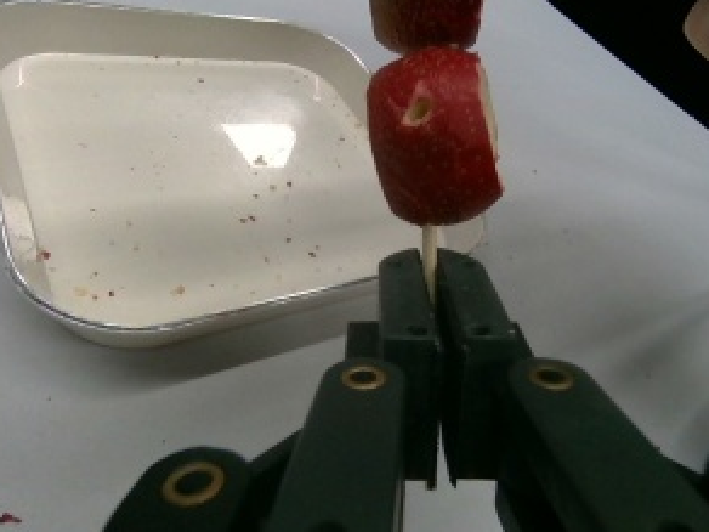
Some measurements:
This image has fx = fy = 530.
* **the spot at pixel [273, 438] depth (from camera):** 133 millimeters
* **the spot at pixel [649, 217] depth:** 278 millimeters
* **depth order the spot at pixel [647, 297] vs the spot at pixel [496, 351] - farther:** The spot at pixel [647, 297]
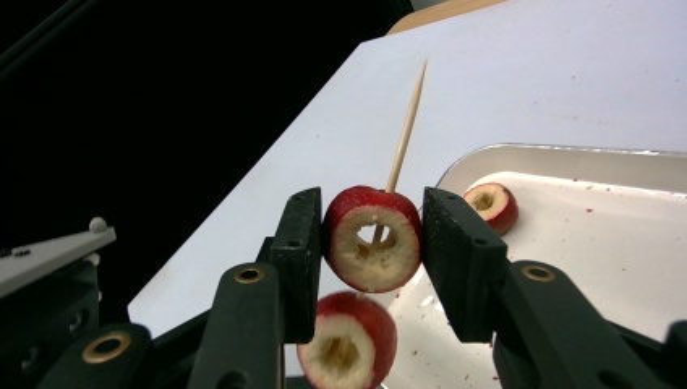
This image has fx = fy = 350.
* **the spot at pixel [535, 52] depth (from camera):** 279 millimeters
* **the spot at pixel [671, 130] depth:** 173 millimeters
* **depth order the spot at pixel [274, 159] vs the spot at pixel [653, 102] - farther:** The spot at pixel [274, 159]
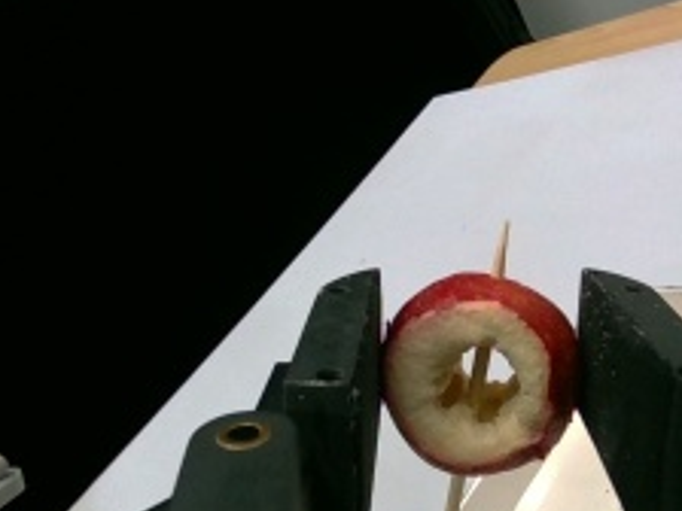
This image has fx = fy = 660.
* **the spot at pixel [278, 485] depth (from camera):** 61 millimeters
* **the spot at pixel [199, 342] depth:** 1219 millimeters
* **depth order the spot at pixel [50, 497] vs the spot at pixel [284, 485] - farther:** The spot at pixel [50, 497]
